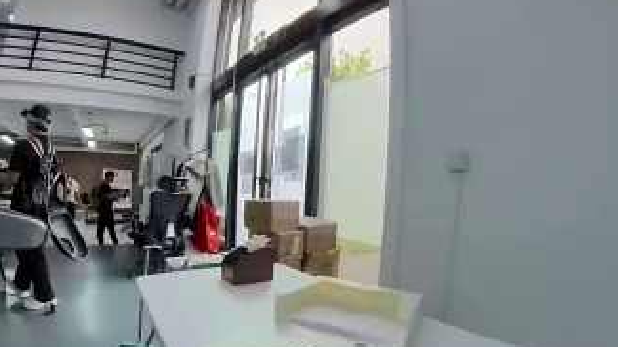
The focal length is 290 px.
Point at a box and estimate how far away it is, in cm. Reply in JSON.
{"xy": [260, 214], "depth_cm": 159.8}
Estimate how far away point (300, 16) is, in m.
2.42
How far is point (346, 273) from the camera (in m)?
2.14
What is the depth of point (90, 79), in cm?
398.2
